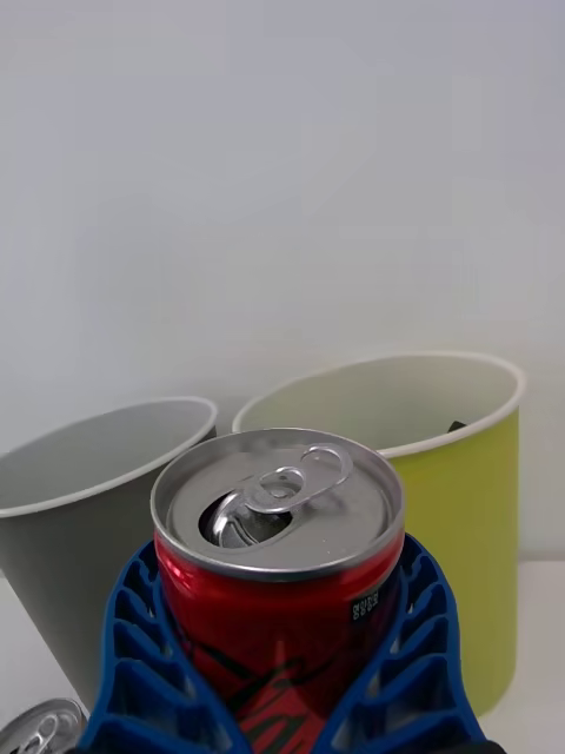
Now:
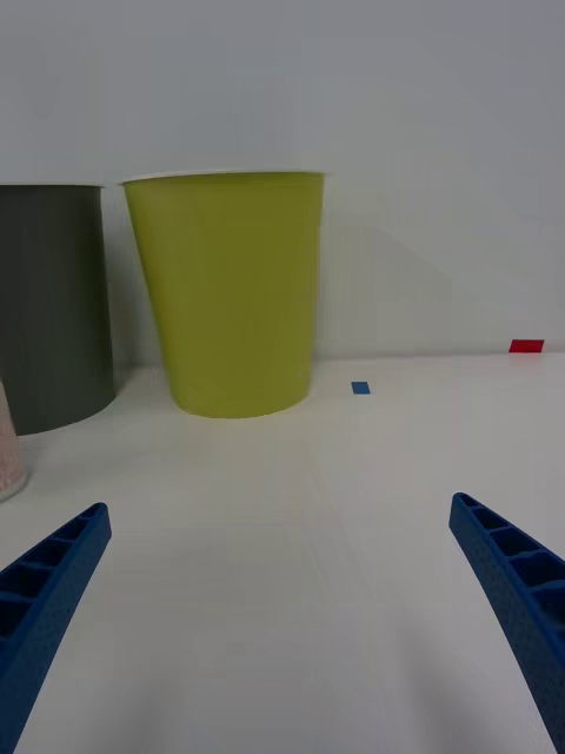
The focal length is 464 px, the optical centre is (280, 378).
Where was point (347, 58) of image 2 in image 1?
[517, 179]
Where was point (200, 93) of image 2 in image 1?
[317, 258]
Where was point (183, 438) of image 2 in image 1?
out of view
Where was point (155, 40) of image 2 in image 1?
[257, 210]
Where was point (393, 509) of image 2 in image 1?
out of view
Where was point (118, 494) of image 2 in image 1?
out of view
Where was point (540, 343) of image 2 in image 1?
out of view
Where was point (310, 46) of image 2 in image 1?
[459, 176]
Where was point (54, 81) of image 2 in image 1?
[149, 276]
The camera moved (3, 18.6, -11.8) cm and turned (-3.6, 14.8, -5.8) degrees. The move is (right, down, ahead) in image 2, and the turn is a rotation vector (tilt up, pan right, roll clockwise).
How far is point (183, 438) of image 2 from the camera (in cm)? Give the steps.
In image 1: out of view, so can't triangulate
Depth by eye ≈ 43.4 cm
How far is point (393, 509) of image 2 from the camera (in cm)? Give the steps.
In image 1: out of view, so can't triangulate
Depth by eye ≈ 32.1 cm
